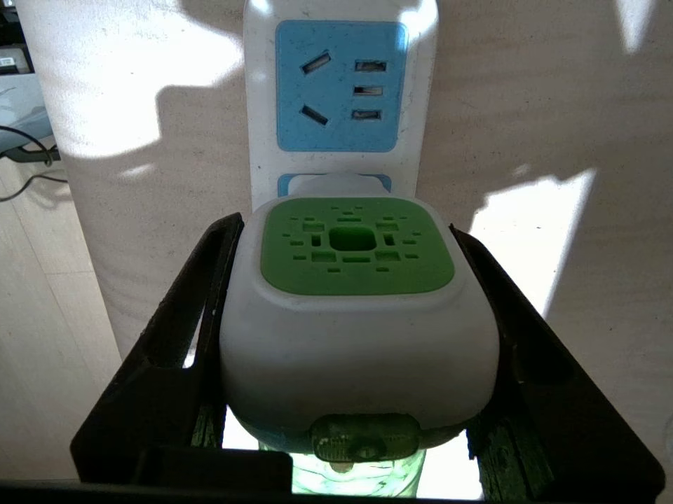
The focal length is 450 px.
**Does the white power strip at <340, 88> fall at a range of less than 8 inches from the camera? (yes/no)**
Yes.

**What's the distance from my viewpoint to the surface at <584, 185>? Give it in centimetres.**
Somewhere near 17.8 centimetres.

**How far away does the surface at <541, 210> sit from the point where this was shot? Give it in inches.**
Looks like 7.2 inches.

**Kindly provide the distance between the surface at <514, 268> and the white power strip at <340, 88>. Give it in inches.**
That's roughly 4.7 inches.

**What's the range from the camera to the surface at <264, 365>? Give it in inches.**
It's 2.9 inches away.

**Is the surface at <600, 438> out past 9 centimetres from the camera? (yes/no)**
No.

